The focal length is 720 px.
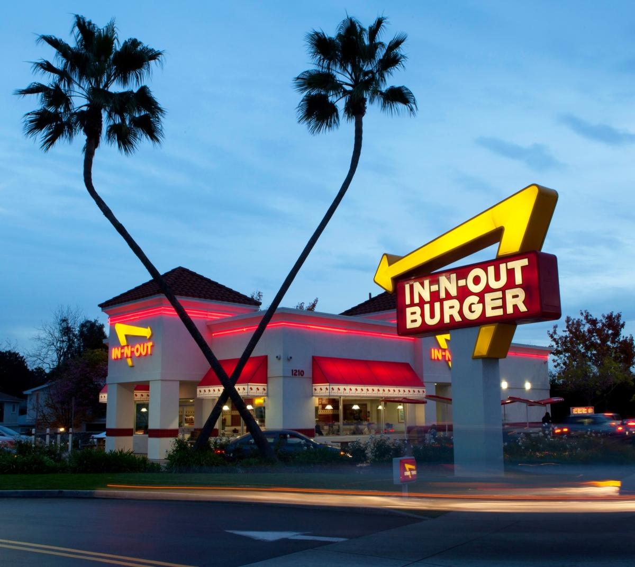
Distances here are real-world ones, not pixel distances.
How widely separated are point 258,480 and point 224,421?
14781 millimetres

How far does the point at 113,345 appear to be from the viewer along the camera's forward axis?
33.9m

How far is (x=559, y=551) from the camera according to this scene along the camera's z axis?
9.14 m

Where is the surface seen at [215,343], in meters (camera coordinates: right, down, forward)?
(-4.65, 2.75, 32.62)

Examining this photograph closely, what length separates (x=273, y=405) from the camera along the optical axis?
29312mm

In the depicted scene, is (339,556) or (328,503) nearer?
(339,556)

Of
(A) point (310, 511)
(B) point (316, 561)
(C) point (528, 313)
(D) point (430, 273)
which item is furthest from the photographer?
(D) point (430, 273)

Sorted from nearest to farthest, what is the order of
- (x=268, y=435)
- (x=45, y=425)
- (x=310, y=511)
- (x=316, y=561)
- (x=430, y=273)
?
(x=316, y=561) < (x=310, y=511) < (x=430, y=273) < (x=268, y=435) < (x=45, y=425)

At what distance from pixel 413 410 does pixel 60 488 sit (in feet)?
67.0

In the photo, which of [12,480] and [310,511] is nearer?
[310,511]

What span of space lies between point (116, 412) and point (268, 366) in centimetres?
879

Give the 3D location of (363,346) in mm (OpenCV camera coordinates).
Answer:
(2096, 2883, 32750)

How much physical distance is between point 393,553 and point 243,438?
15812 millimetres

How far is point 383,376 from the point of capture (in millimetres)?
32250

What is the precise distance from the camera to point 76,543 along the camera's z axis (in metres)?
10.1

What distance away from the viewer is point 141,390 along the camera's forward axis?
34594 mm

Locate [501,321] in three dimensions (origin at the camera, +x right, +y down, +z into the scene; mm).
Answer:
(4274, 873, 16625)

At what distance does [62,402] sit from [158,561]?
45120mm

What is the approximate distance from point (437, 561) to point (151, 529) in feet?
16.4

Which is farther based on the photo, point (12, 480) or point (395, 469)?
point (12, 480)

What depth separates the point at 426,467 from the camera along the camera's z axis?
19.6 m

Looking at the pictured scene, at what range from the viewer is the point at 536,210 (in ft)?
52.1

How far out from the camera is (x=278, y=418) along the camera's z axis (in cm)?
2898
